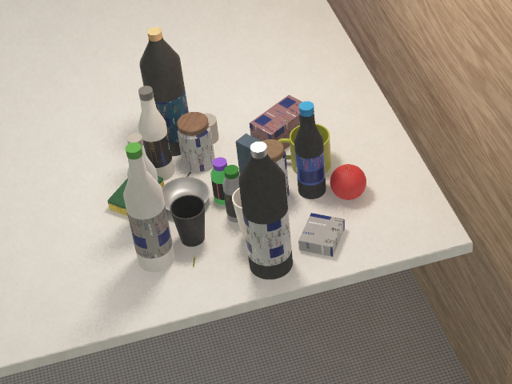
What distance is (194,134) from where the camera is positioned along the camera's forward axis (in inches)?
94.39

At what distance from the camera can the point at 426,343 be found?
2.967 m

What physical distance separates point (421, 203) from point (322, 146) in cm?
24.2

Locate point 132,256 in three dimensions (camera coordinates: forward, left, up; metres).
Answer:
(2.300, 0.254, -0.133)

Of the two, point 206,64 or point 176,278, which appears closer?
point 176,278

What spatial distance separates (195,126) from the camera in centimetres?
240.0

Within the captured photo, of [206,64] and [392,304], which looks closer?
[206,64]

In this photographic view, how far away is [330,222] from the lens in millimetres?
2283

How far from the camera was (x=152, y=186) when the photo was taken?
2135 mm

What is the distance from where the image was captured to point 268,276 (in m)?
2.214

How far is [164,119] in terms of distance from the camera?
7.847ft

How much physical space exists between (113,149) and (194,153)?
0.231 metres

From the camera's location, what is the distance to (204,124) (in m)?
2.403

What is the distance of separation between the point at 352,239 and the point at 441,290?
28.26 inches

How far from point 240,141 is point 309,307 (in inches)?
33.13

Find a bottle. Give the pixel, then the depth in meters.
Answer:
[165, 82], 2.380 meters

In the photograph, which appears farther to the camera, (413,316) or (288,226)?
(413,316)

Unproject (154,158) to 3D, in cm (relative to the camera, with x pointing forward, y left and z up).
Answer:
(241.5, 22.1, 7.3)
